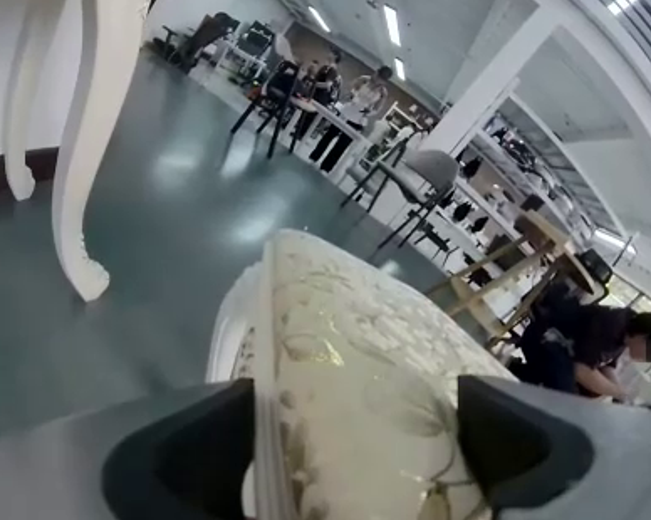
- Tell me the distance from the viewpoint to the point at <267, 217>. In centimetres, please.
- 116.5 centimetres
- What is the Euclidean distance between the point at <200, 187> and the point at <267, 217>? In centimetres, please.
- 32.3 centimetres
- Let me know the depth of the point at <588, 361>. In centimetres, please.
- 70.4 centimetres
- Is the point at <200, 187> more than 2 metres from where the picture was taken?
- Nope
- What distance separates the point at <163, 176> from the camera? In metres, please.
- 0.930 metres
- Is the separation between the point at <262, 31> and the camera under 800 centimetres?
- Yep
